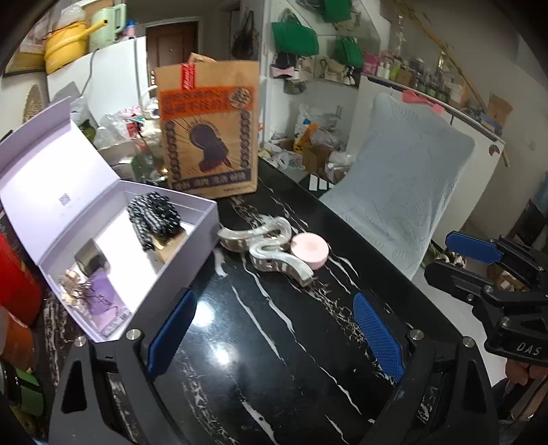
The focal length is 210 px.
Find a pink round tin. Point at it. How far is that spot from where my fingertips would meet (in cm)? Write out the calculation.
Where the fingertips would meet: at (272, 286), depth ~ 13.1 cm
Pink round tin: at (310, 250), depth ~ 26.4 cm
Forward = object depth - fingertip depth = 26.4 - 13.1 = 13.3 cm
Right of the fingertips ~ 4.8 cm
Down from the fingertips ~ -1.1 cm
Distance = sqrt(forward**2 + right**2 + down**2) = sqrt(13.3**2 + 4.8**2 + (-1.1)**2) = 14.2 cm
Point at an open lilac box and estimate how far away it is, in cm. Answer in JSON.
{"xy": [192, 240], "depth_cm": 22.8}
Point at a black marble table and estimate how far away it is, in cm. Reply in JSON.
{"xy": [274, 342], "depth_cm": 20.0}
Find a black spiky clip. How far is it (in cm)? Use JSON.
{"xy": [154, 216], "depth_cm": 22.2}
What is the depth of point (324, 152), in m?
1.69
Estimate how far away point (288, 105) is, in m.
1.89
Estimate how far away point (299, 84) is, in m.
1.71
